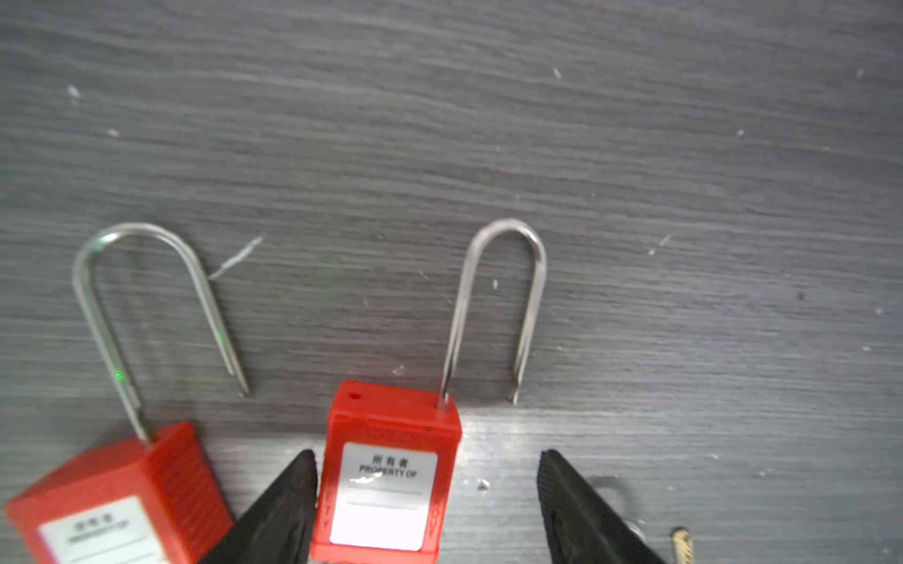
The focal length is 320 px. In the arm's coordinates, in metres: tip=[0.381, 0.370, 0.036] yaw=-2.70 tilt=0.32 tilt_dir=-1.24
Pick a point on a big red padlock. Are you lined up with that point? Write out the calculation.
Big red padlock: pixel (393, 435)
Spot straight below the gripper: (427, 465)
Error right in the picture ≈ -0.009 m
Error up in the picture ≈ 0.011 m
Picture right, in the arm's axes = (cos(yaw), sin(yaw)) = (cos(-2.70), sin(-2.70)) = (-0.904, -0.427)
Picture up, in the arm's axes = (-sin(yaw), cos(yaw)) = (0.427, -0.904)
Move = error right · picture right + error up · picture up = -0.009 · (-0.904, -0.427) + 0.011 · (0.427, -0.904) = (0.013, -0.006) m
Target = tip + move = (0.381, 0.370) + (0.013, -0.006) = (0.394, 0.364) m
Distance to move = √(0.013² + (-0.006)²) = 0.014 m
Lined up (within 0.02 m)? 0.014 < 0.02, so yes
